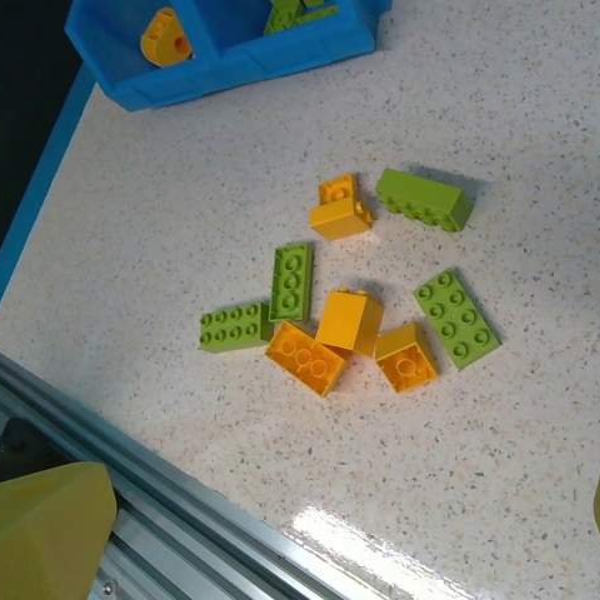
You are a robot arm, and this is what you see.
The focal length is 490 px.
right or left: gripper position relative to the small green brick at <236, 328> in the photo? Right
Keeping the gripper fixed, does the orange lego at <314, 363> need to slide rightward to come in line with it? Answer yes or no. Yes
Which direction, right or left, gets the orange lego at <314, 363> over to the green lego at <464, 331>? Right
